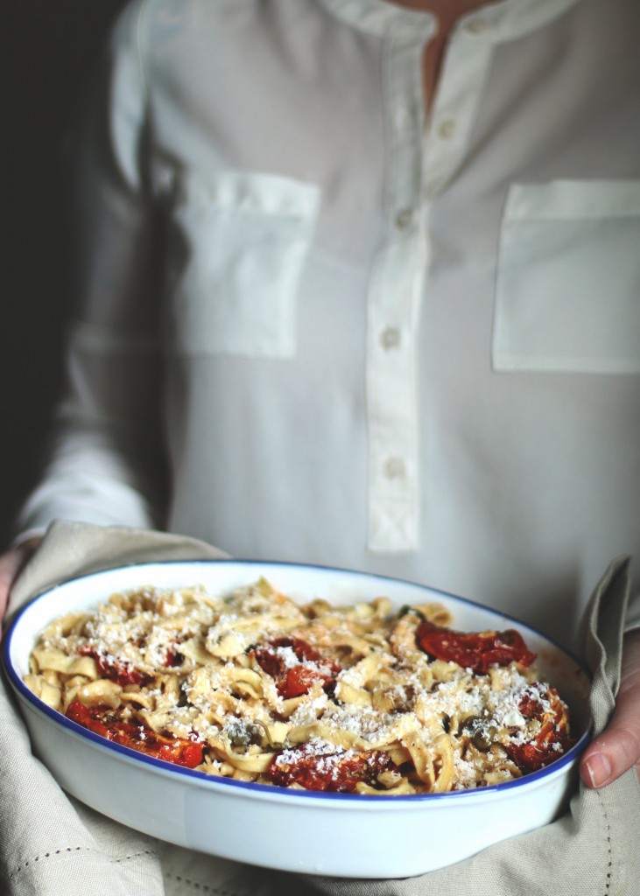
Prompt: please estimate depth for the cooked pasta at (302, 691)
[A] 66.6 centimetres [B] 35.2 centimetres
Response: A

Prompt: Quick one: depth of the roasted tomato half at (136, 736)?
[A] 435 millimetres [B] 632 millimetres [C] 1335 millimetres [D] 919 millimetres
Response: B

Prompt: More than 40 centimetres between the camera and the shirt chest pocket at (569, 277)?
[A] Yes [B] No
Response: A

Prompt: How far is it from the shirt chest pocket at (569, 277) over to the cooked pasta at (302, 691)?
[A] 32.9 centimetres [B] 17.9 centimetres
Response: A

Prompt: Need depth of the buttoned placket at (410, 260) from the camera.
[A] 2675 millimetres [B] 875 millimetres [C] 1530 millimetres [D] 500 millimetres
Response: B

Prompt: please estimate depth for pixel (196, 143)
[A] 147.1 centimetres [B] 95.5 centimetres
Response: B

